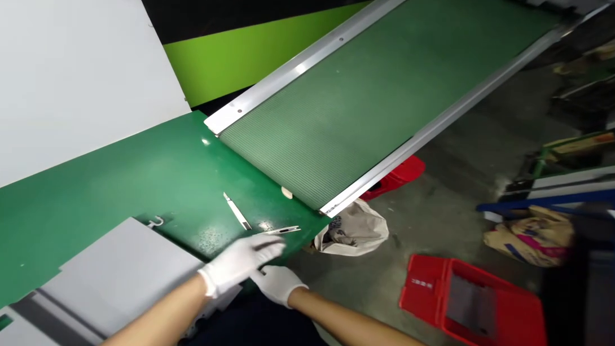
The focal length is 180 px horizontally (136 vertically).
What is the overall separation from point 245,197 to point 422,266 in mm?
1569

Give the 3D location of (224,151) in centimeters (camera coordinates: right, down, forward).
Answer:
(-29.2, -10.0, 59.3)

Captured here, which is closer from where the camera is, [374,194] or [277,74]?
[277,74]

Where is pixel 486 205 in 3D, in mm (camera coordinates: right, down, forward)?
(1841, 453, 2207)

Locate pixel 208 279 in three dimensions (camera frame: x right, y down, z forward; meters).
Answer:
(-0.138, 0.199, 0.228)

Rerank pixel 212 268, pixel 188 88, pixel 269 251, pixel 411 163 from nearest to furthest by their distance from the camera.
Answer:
pixel 212 268, pixel 269 251, pixel 188 88, pixel 411 163

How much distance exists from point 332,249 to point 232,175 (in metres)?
0.53

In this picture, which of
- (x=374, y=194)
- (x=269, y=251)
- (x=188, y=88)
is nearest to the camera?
(x=269, y=251)

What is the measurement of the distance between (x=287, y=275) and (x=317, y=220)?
0.22m

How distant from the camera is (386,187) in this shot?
1.32 meters

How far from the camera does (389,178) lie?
1.23 metres

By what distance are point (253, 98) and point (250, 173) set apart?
0.30 m

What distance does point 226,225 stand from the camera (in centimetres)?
47.7

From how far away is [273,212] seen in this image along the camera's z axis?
1.781 feet

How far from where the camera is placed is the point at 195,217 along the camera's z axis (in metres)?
0.47

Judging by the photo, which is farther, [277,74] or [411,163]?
[411,163]

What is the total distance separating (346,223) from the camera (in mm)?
1134

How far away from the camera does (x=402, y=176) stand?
1.21 meters

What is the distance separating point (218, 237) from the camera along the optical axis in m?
0.46

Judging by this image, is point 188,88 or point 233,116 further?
point 188,88

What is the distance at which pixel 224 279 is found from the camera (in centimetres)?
22.9

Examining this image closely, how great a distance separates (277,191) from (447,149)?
2283mm

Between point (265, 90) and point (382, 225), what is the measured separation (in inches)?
34.37
